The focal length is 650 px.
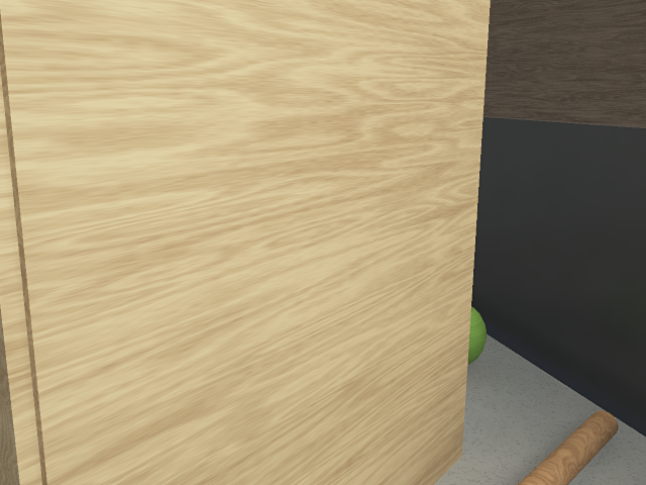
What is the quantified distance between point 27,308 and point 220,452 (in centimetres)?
13.2

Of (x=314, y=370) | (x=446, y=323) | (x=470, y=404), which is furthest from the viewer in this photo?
(x=470, y=404)

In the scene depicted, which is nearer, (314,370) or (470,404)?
(314,370)

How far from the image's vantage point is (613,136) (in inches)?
27.08

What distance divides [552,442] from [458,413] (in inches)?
4.42

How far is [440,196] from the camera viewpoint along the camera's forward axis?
0.476 metres

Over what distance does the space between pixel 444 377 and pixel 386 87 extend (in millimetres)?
250

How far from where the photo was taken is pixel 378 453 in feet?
1.482

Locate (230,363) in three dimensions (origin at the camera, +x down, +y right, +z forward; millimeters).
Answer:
(58, -44, 312)

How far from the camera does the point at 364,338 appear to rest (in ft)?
1.361

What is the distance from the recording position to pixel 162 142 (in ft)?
0.849

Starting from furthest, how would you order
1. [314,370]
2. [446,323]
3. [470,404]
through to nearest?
[470,404], [446,323], [314,370]

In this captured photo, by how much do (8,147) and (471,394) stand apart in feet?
1.938

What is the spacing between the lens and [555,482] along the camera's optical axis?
0.513 m

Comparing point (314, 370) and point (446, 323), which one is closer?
point (314, 370)

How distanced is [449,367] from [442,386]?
17 millimetres

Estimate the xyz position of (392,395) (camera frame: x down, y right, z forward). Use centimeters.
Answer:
(10.6, 4.8, 45.7)

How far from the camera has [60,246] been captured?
0.746 ft

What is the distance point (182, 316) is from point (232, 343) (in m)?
0.038

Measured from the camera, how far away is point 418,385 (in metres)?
0.490

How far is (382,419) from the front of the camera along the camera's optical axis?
450 mm

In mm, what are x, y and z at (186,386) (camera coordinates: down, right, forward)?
(64, -61, 289)
